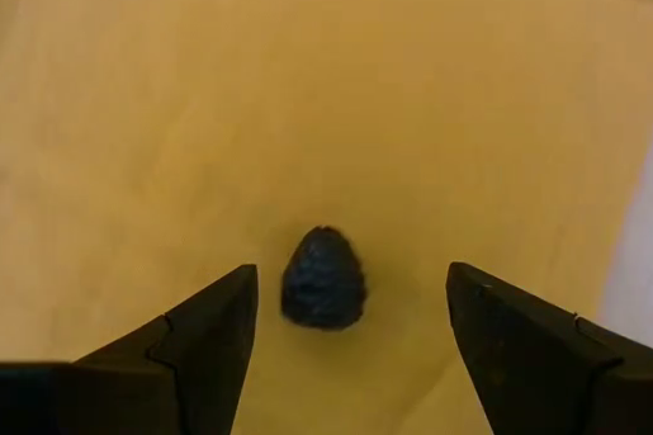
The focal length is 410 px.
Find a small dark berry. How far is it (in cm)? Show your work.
Pixel: (322, 279)
Edge pixels: (323, 226), (323, 330)
Size in pixels = 330 − 226 = 104 px
Actual size ≈ 2.8 cm
Distance = focal length × actual size / size in pixels = 410 × 2.8 / 104 = 11.0 cm
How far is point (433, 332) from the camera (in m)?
0.119
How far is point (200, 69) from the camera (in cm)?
12.7
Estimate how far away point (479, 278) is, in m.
0.093
